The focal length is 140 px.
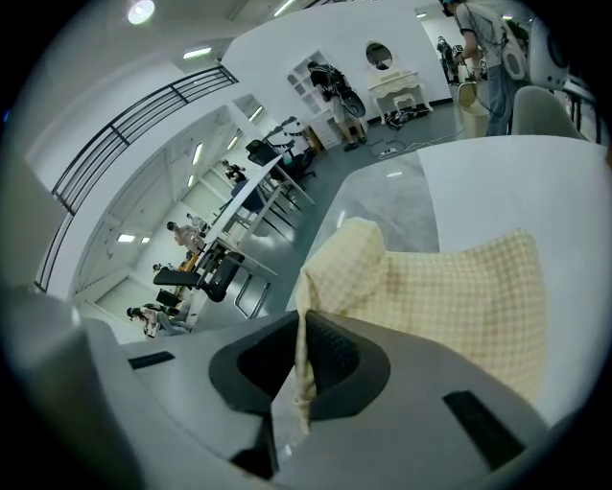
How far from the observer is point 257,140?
216.1cm

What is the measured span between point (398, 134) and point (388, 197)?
2474 millimetres

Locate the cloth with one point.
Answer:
(459,296)

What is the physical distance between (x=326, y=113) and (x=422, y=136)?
1.89 m

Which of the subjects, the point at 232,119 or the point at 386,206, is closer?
the point at 386,206

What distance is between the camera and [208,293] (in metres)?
1.11

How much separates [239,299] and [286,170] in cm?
215.5

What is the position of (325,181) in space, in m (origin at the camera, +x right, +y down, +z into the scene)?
(0.301, -0.970, 2.096)

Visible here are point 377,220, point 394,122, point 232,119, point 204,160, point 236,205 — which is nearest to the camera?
point 377,220

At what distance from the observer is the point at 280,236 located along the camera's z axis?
6.518 ft

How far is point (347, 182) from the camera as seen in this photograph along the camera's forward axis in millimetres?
358

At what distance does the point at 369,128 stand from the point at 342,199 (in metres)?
3.29

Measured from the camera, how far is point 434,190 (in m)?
0.19

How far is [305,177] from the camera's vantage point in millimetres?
2674

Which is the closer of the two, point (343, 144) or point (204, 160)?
point (343, 144)

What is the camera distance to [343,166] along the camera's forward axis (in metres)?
2.05

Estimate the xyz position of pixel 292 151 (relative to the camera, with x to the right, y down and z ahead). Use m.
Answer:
(-0.316, -2.127, 2.919)

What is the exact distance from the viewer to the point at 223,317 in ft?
5.99
